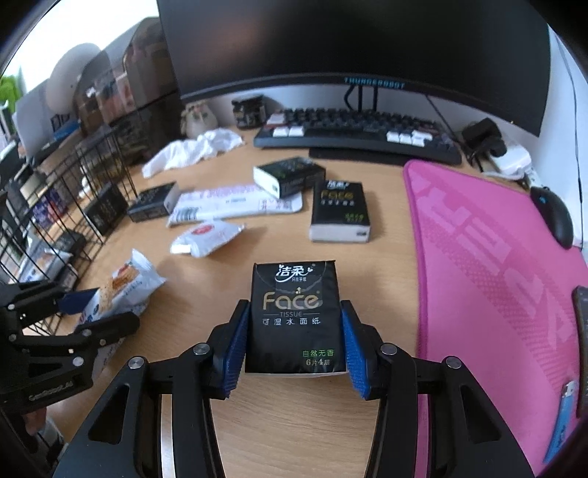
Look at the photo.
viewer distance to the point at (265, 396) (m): 0.119
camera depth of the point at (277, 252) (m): 0.193
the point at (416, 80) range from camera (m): 0.192
